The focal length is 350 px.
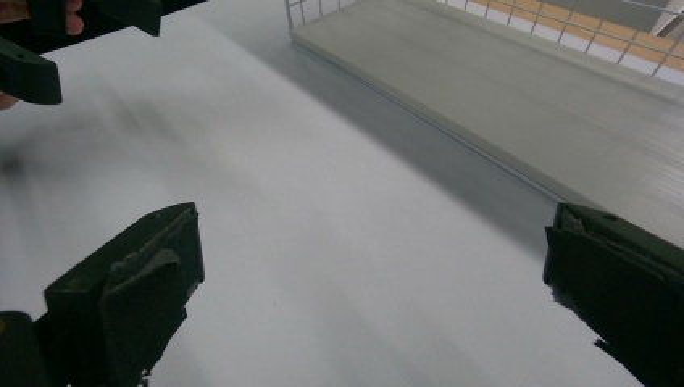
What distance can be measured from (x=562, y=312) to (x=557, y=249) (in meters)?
0.124

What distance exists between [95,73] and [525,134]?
40.2 centimetres

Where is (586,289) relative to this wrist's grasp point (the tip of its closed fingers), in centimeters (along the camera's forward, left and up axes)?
(-3.6, -4.5, -1.5)

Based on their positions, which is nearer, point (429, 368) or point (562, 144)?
point (429, 368)

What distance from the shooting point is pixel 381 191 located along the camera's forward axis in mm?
238

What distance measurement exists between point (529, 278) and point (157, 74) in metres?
0.365

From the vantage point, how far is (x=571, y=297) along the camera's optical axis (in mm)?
81

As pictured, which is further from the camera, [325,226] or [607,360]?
[325,226]

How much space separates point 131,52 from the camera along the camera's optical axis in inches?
14.88

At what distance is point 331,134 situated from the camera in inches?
10.92

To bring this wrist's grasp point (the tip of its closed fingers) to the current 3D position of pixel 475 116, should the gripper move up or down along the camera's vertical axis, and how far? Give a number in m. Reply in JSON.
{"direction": "up", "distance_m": 0.062}

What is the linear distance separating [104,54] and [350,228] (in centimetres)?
35.3

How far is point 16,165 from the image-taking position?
10.76 inches

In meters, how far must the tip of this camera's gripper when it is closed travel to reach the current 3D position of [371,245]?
0.103

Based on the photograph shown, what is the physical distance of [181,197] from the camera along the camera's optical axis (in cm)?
24.6

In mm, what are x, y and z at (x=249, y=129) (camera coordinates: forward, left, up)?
(287, 75, 52)

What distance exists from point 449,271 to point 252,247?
118 mm

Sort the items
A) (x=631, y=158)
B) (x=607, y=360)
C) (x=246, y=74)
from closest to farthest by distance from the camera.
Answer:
(x=607, y=360), (x=631, y=158), (x=246, y=74)

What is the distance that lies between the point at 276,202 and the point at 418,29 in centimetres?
23.1

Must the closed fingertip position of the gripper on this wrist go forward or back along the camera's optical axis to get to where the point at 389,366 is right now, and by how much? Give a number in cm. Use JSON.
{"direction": "forward", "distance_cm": 5.6}

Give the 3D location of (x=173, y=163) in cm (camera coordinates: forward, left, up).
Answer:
(26.8, 12.9, 2.3)

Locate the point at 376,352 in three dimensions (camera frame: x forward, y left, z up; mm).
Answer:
(173, -17, -79)

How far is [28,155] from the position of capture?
280 millimetres

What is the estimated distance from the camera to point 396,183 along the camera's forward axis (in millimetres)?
242

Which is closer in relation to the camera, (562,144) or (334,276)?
(334,276)

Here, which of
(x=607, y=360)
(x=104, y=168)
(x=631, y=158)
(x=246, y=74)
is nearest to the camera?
(x=607, y=360)

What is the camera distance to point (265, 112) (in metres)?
0.301
